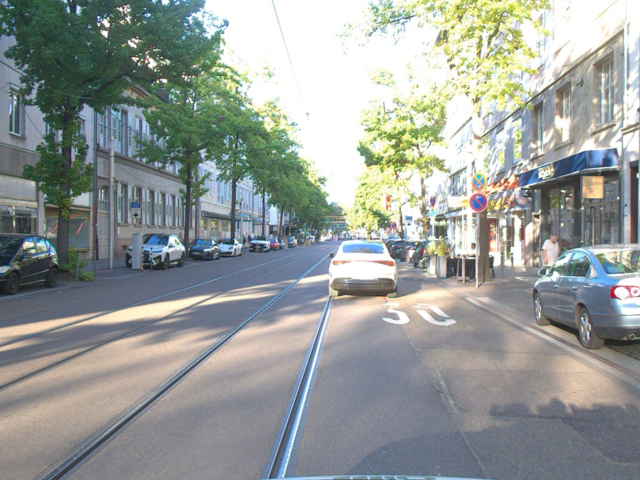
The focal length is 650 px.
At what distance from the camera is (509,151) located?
3437cm

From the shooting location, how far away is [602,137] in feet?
71.0

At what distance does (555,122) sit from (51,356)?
2303 cm

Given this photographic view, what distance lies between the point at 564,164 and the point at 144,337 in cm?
1712

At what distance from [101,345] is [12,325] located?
3491 mm

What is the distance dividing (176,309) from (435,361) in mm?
7857

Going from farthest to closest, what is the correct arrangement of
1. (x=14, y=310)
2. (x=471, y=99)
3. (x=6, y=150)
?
(x=6, y=150) > (x=471, y=99) > (x=14, y=310)

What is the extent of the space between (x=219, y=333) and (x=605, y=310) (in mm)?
5930

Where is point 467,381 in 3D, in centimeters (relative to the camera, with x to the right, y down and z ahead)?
(161, 147, 702)

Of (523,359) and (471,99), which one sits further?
(471,99)

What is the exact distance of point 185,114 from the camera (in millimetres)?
39711

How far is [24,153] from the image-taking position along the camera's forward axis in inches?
1145

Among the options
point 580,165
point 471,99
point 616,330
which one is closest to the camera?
point 616,330

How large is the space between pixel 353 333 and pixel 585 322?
3.63 metres

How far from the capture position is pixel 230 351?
8.86 metres

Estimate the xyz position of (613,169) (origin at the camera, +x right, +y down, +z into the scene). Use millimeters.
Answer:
(9861, -2266, 21303)

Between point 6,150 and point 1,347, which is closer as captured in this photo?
point 1,347

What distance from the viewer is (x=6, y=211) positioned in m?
27.8

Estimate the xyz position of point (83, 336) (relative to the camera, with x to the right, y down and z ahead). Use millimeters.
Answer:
(-3812, 1482, 10641)

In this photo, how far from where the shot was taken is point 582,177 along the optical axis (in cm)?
2416

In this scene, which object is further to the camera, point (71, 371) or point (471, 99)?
point (471, 99)

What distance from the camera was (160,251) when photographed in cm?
3236

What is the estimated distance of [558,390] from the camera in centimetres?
658
